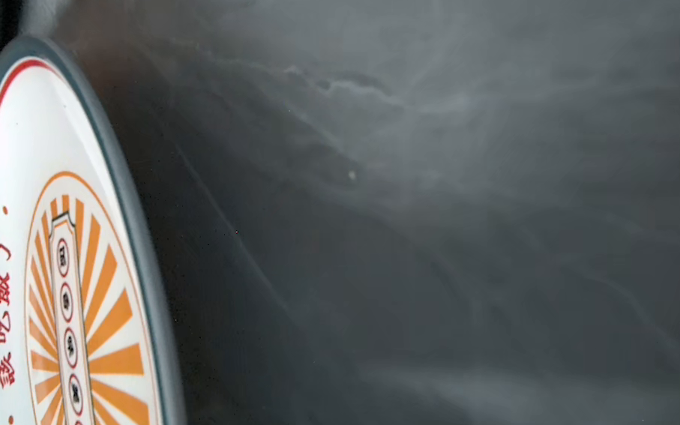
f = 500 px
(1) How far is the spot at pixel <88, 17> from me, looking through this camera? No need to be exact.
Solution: Roughly 15cm.
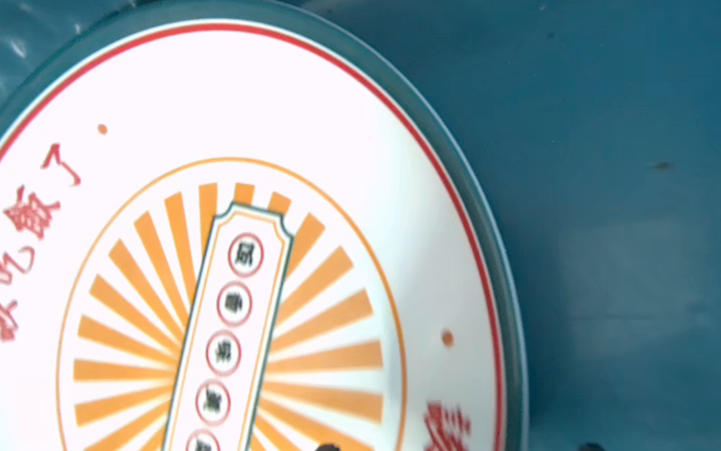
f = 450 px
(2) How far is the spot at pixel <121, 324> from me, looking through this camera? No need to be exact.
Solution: Roughly 15cm.
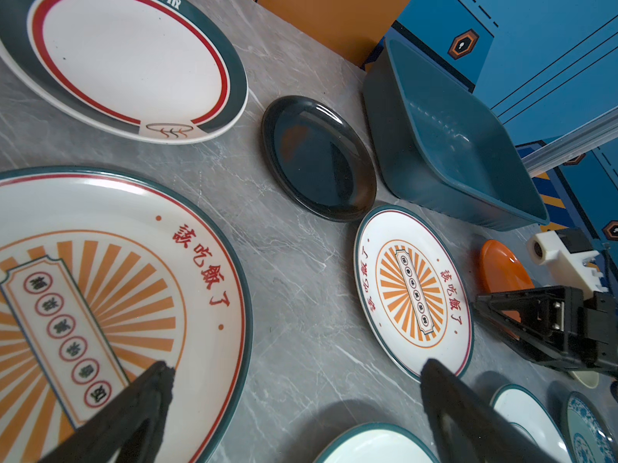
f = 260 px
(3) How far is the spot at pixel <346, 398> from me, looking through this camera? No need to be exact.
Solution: Roughly 21cm.
